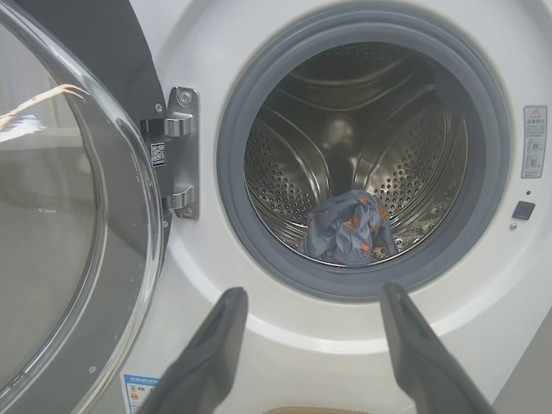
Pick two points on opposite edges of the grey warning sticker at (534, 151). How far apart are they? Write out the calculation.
Physical span ~ 7.7 cm
Opposite edges: (533, 177), (536, 106)
Span in pixels = sqrt((536 - 533)**2 + (177 - 106)**2) = 71 px
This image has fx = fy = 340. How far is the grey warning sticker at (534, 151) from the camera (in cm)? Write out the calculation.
Distance from the camera = focal length * physical span / span in pixels = 340 * 7.7 / 71 = 36.9 cm
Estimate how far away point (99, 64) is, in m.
0.216
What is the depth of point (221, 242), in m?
0.397
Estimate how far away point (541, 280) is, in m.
0.427
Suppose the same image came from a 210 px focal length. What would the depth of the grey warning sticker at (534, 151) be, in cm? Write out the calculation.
Distance from the camera = focal length * physical span / span in pixels = 210 * 7.7 / 71 = 22.8 cm
